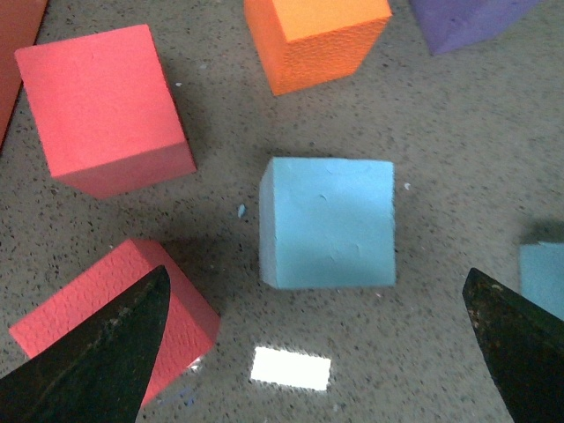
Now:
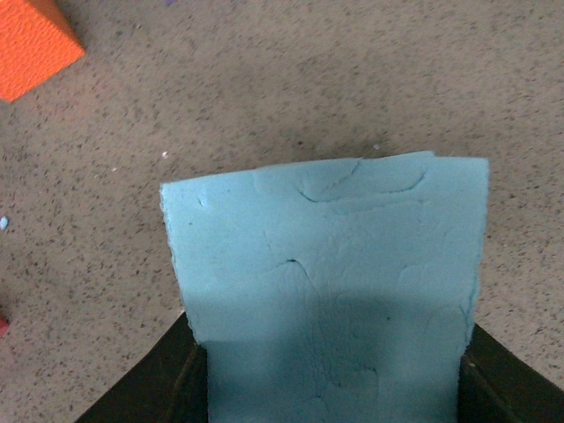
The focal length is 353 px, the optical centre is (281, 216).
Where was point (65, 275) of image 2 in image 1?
hidden
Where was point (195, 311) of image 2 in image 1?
moved
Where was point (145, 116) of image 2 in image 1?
[396, 146]
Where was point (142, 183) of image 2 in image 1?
hidden
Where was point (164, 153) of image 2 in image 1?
[406, 185]
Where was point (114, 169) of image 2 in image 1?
hidden
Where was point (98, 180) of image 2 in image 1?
hidden
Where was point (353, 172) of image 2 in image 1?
moved
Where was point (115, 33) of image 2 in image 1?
[382, 65]
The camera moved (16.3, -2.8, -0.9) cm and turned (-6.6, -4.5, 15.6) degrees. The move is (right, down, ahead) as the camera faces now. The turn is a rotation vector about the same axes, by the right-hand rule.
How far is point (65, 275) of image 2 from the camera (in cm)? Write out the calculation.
Same point in image 1: hidden, so can't triangulate
Depth ≈ 21.8 cm
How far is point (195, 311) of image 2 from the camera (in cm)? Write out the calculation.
Same point in image 1: it moved, so can't triangulate
Depth ≈ 7.0 cm
